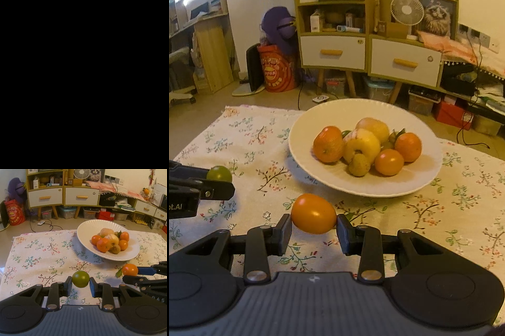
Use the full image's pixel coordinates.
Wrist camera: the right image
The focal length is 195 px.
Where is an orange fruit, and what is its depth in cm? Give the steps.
Pixel: (314, 213)
Edges: (308, 233), (320, 197)
Apparent span = sqrt((320 - 308)^2 + (233 - 197)^2) = 38 px
Real span: about 2.7 cm
Depth = focal length * real span / apparent span = 195 * 2.7 / 38 = 13.9 cm
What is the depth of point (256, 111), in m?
0.399
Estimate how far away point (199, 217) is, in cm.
22.2
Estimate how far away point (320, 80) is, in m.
1.085
